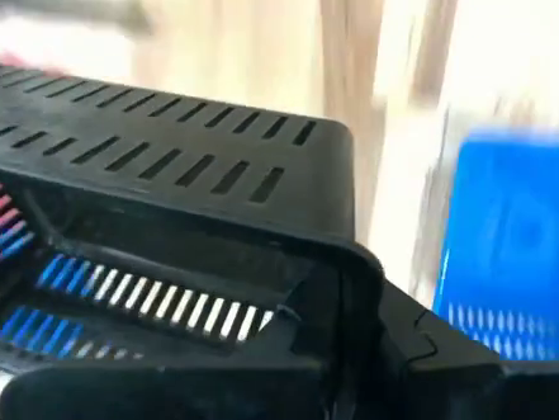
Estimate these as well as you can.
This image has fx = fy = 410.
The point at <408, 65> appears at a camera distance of 26.5 cm.
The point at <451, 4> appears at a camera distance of 24.7 cm.
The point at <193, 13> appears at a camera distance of 28.5 cm.
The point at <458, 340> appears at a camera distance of 6.1 cm.
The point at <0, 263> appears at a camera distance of 19.5 cm.
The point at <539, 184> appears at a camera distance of 27.0 cm.
